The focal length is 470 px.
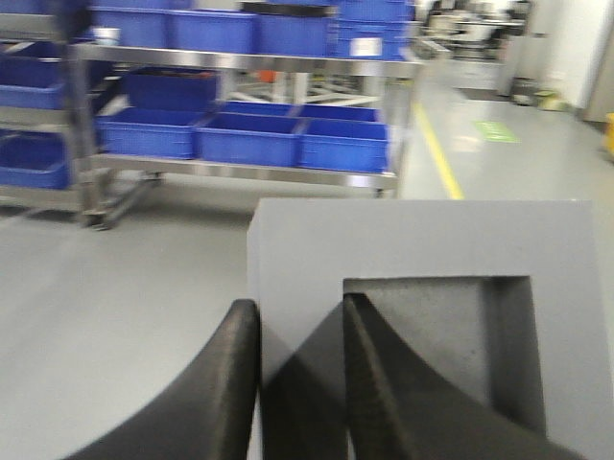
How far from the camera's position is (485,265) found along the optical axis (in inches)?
4.99

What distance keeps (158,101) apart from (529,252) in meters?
2.567

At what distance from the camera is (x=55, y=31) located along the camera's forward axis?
205.0 centimetres

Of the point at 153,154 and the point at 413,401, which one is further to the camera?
the point at 153,154

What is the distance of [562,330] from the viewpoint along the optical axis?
127 mm

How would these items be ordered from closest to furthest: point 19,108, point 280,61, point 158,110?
point 280,61 → point 19,108 → point 158,110

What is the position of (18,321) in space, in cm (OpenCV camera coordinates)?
(-98.4, 38.7, 168.5)

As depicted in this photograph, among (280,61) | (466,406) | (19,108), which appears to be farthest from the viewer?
(19,108)

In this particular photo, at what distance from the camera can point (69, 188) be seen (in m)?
2.395

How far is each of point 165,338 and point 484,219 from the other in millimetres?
1649

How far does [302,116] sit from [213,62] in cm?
76.4

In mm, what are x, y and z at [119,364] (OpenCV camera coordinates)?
(-564, 484, 1512)

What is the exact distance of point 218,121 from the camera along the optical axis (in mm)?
2452

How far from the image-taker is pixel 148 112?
248.3cm

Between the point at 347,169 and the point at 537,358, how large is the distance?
82.20 inches

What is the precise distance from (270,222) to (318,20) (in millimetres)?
2084

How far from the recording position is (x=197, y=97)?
2.465 metres

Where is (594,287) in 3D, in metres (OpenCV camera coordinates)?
(0.080, 0.020, 0.129)

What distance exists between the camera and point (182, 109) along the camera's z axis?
2.500m

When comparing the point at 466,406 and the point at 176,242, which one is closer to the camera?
the point at 466,406

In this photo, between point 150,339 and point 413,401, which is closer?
point 413,401

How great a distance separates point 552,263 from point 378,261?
0.156ft

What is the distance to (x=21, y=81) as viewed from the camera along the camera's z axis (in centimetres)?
249.1
